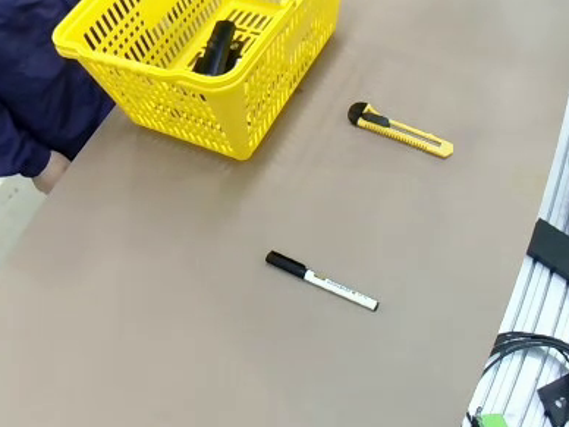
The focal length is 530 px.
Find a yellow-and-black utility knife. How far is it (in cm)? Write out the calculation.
Position in the image: (365, 116)
Edge pixels: (349, 108), (447, 155)
Span in pixels = sqrt((447 - 349)^2 + (155 - 108)^2) = 109 px
Actual span: about 14.1 cm
Depth = focal length * actual span / span in pixels = 530 * 14.1 / 109 = 68.6 cm
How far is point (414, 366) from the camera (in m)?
0.548
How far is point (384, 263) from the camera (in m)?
0.595
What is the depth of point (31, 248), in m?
0.651
